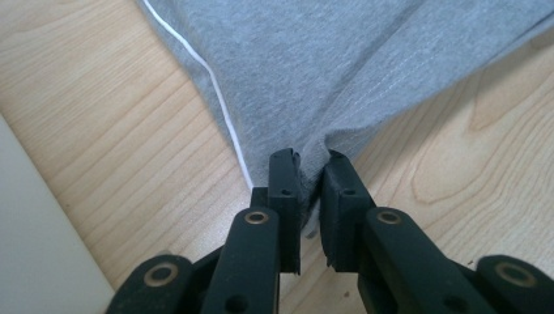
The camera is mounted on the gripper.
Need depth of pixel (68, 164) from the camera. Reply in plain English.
It's 14.0 cm away.
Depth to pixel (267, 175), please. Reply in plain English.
Looks like 10.9 cm.
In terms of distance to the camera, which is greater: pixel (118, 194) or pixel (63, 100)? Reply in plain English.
Pixel (63, 100), by depth.
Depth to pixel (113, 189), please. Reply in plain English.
13.3 cm.
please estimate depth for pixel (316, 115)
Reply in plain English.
12.4 cm.
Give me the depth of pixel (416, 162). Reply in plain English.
It's about 12.3 cm away.
